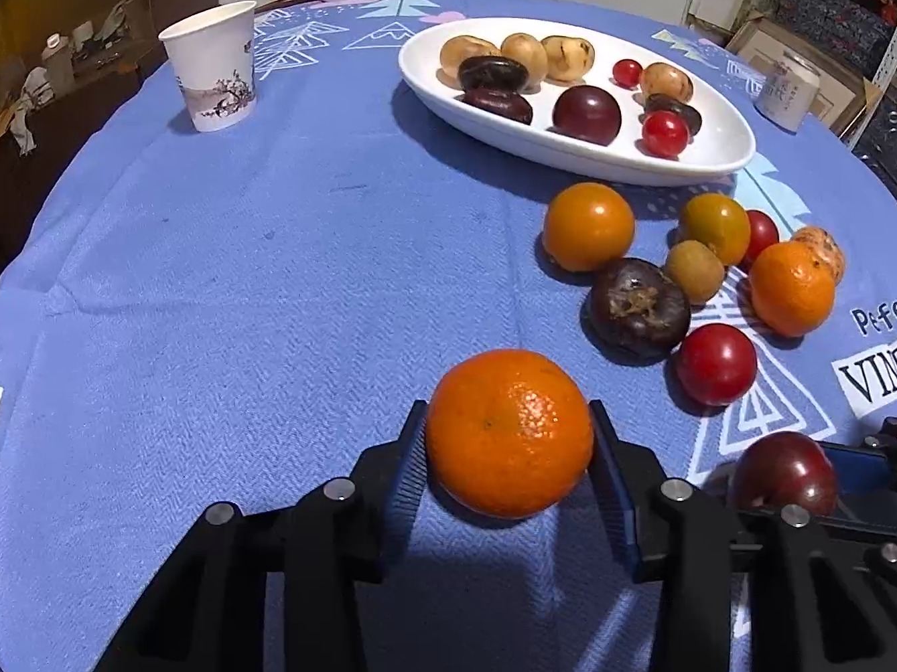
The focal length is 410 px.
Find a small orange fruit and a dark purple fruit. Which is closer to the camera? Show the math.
Small orange fruit: at (510, 436), depth ~ 9.1 cm
Dark purple fruit: at (585, 112), depth ~ 20.0 cm
Compare the depths: 9.1 < 20.0
Answer: small orange fruit
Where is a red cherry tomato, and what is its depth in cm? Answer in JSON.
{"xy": [666, 136], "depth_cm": 22.0}
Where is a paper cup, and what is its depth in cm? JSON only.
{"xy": [209, 46], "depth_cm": 16.7}
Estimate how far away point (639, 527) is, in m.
0.068
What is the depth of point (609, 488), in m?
0.087
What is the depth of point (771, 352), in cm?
16.8
